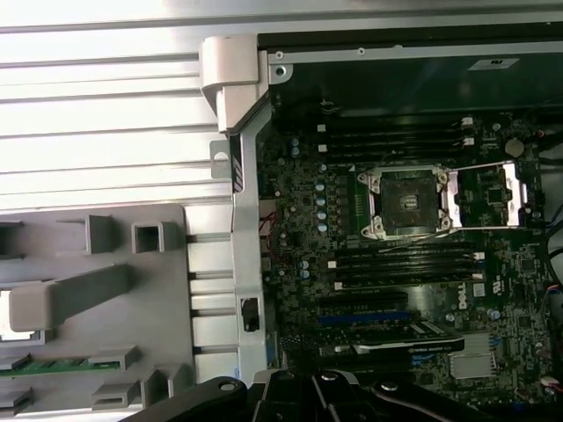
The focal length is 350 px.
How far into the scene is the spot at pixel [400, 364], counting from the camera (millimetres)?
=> 352 millimetres
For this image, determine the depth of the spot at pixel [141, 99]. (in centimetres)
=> 38 centimetres
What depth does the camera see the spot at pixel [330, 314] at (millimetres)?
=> 353 millimetres
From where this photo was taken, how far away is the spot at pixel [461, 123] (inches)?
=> 14 inches
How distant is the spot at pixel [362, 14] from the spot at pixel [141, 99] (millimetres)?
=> 263 millimetres
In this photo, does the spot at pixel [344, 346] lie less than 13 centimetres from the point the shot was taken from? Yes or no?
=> No
